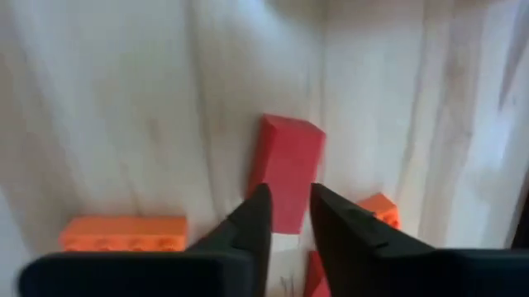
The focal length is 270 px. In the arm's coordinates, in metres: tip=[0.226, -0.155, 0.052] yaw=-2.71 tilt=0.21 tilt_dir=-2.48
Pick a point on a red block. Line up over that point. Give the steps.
Red block: at (291, 140)
Going straight down, the gripper lands at: (277, 169)
Offset right in the image ~ 0.008 m
Offset up in the image ~ 0.014 m
Image right, in the arm's axes = (cos(yaw), sin(yaw)) = (cos(-2.71), sin(-2.71)) = (-0.908, -0.418)
Image up, in the arm's axes = (-sin(yaw), cos(yaw)) = (0.418, -0.908)
Move = offset right * image right + offset up * image up = 0.008 * (-0.908, -0.418) + 0.014 * (0.418, -0.908) = (-0.001, -0.016) m
New position = tip + move = (0.226, -0.155) + (-0.001, -0.016) = (0.225, -0.171) m
Distance to move = sqrt((-0.001)**2 + (-0.016)**2) = 0.016 m
Lined up already (within 0.02 m)? 0.016 < 0.02, so yes
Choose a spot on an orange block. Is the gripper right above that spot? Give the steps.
Orange block: at (92, 233)
Going straight down, the gripper lands at: (277, 169)
Offset right in the image ~ -0.096 m
Offset up in the image ~ -0.034 m
Image right, in the arm's axes = (cos(yaw), sin(yaw)) = (cos(-2.71), sin(-2.71)) = (-0.908, -0.418)
Image up, in the arm's axes = (-sin(yaw), cos(yaw)) = (0.418, -0.908)
Move = offset right * image right + offset up * image up = -0.096 * (-0.908, -0.418) + (-0.034) * (0.418, -0.908) = (0.073, 0.071) m
New position = tip + move = (0.226, -0.155) + (0.073, 0.071) = (0.299, -0.084) m
Distance to move = sqrt(0.073**2 + 0.071**2) = 0.102 m
Lined up (within 0.02 m)? 0.102 >= 0.02, so no
